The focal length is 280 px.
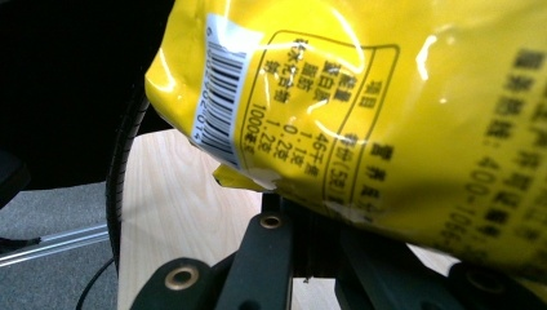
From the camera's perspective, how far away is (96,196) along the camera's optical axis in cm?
119.2

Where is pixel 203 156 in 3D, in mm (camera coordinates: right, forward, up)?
(-78, 311, -2)

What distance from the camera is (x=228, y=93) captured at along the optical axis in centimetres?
6.3

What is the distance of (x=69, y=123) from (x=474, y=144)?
1.005m

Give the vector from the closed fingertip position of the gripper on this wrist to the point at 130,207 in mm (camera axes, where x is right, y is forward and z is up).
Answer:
(-135, 135, -40)

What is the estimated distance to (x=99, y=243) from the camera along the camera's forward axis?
1003 mm

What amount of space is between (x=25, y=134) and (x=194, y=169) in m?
0.818

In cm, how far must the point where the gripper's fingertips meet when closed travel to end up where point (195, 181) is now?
18.6

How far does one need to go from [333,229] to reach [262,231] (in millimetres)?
23

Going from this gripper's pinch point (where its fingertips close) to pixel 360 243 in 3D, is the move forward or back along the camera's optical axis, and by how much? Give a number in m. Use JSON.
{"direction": "back", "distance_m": 0.046}

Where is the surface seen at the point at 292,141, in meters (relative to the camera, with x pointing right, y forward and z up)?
(0.004, 0.058, 0.003)

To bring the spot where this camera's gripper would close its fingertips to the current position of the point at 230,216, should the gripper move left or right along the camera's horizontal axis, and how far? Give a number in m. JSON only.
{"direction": "left", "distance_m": 0.045}

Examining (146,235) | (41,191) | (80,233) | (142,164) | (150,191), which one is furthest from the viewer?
(41,191)

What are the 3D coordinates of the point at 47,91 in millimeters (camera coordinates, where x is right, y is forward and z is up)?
(-597, 735, 169)

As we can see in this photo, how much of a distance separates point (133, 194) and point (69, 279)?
0.887 metres

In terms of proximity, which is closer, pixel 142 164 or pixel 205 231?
pixel 205 231

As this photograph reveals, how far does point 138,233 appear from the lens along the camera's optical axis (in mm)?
223

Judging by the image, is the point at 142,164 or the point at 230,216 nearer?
the point at 230,216

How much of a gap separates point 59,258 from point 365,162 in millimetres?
1213

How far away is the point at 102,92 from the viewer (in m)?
0.783

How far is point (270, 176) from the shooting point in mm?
63

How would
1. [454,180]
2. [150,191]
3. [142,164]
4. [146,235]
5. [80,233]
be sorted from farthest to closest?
[80,233] → [142,164] → [150,191] → [146,235] → [454,180]

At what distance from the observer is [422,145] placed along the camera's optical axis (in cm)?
4.6

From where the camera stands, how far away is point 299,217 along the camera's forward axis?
8.2cm

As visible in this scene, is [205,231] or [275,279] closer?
[275,279]

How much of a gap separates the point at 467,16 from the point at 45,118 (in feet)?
3.302

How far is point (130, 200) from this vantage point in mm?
255
